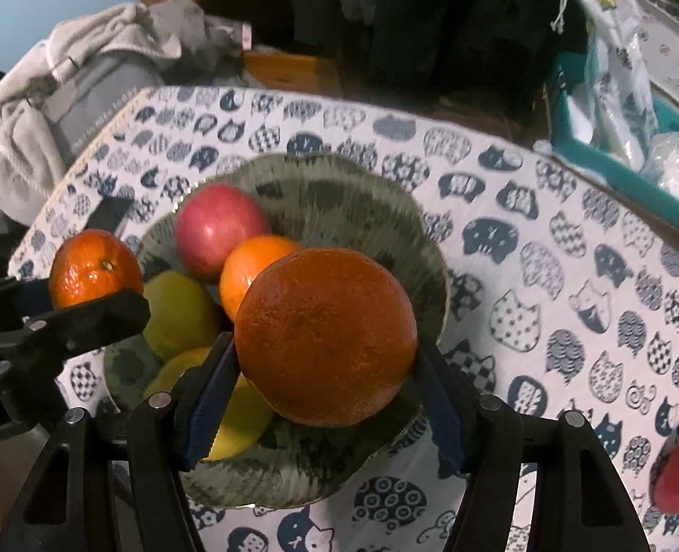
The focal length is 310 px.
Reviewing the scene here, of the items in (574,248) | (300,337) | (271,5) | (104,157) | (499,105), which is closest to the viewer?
(300,337)

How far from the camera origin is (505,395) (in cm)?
16.0

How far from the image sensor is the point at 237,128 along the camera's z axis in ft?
1.033

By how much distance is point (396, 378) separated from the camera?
0.098 metres

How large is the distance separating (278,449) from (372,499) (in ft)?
0.229

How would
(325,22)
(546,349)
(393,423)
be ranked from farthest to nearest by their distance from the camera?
1. (325,22)
2. (546,349)
3. (393,423)

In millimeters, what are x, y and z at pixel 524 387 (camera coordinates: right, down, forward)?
(116, 71, 162)

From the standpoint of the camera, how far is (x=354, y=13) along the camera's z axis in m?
0.376

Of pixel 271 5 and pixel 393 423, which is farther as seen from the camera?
pixel 271 5

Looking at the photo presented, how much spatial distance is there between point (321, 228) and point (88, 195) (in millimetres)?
349

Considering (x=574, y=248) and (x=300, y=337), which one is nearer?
(x=300, y=337)

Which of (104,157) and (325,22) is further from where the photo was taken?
(325,22)

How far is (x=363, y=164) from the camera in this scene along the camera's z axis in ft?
0.858

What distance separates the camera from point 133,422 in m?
0.061

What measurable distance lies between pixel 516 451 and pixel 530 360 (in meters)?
0.138

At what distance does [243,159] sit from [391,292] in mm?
263

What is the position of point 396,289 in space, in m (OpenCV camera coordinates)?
(0.019, 0.005, 0.105)

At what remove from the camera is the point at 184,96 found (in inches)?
13.86

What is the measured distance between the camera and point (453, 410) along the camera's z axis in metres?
0.074

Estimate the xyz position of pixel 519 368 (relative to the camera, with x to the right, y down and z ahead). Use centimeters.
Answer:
(11.2, 5.8, 16.5)

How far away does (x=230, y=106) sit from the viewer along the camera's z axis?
1.057ft

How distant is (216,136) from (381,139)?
0.194 metres

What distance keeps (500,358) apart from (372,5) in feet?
1.553
